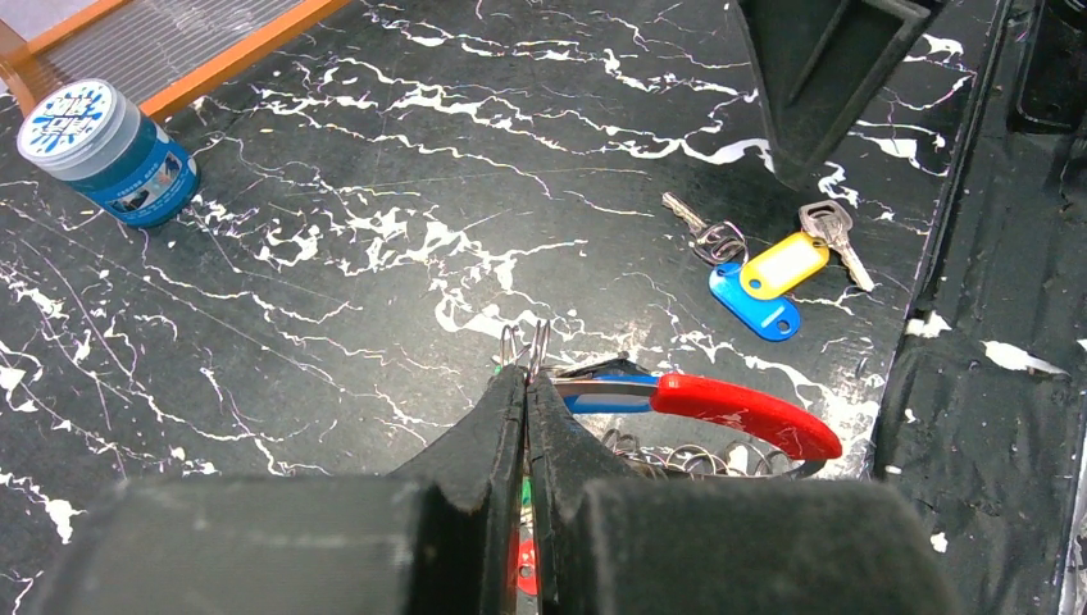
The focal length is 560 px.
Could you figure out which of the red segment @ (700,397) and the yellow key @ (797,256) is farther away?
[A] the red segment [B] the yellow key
[B] the yellow key
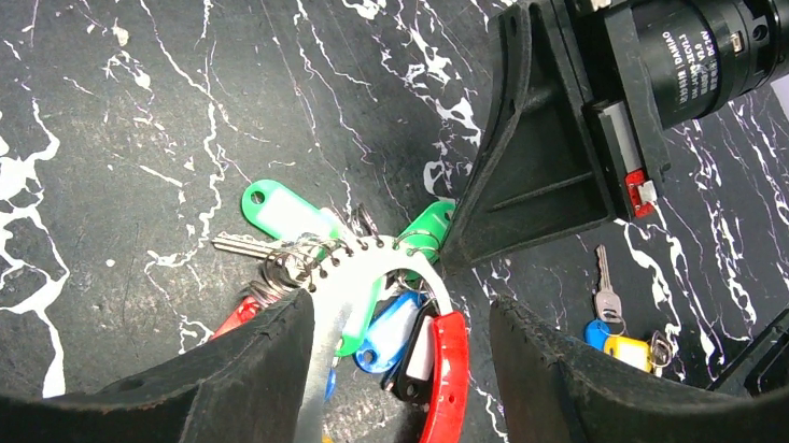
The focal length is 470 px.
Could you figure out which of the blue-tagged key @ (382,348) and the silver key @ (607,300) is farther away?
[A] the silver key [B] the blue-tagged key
[A] the silver key
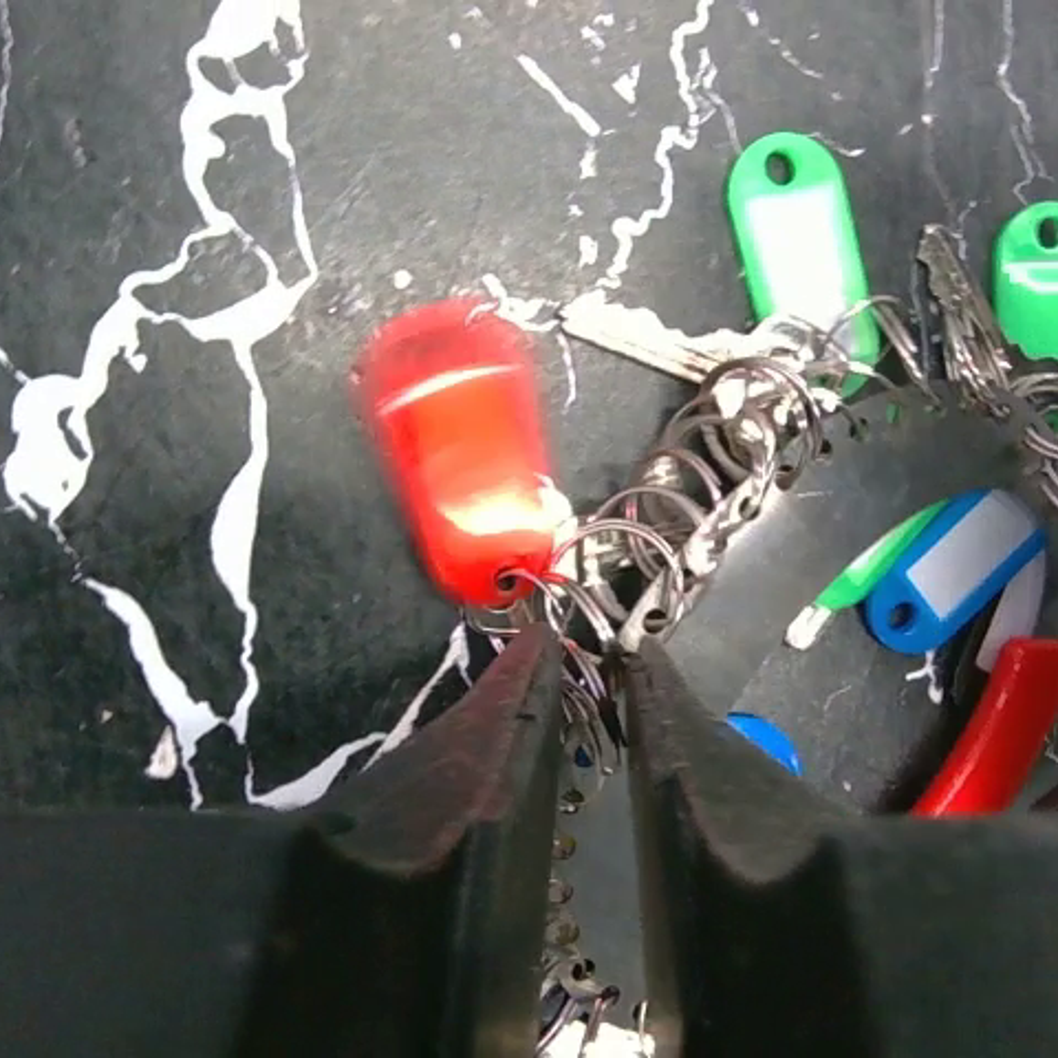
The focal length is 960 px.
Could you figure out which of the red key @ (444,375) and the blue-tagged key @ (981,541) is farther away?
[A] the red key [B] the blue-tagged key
[B] the blue-tagged key
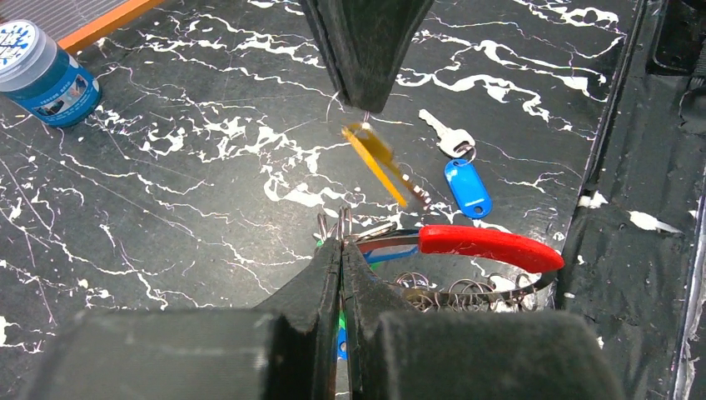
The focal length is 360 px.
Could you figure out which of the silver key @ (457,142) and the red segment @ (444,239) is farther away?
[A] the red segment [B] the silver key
[B] the silver key
